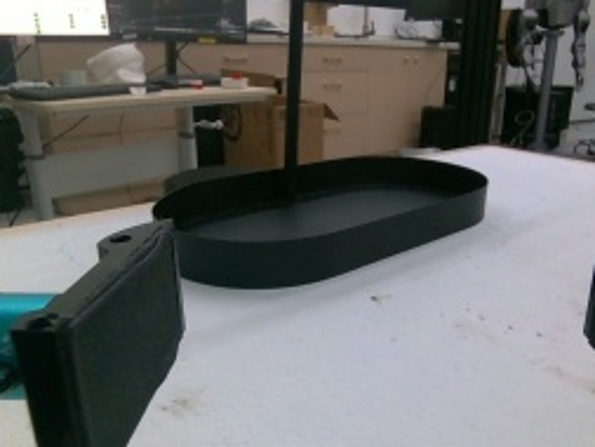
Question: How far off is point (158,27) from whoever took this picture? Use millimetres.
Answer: 1821 mm, roughly.

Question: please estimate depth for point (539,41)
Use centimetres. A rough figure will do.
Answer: It's 264 cm away.

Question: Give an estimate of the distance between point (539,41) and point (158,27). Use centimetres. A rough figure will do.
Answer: About 198 cm apart.

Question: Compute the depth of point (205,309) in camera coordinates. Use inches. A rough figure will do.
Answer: Roughly 11 in from the viewpoint.

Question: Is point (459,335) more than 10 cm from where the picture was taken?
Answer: Yes.

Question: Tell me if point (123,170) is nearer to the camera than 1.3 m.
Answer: No.

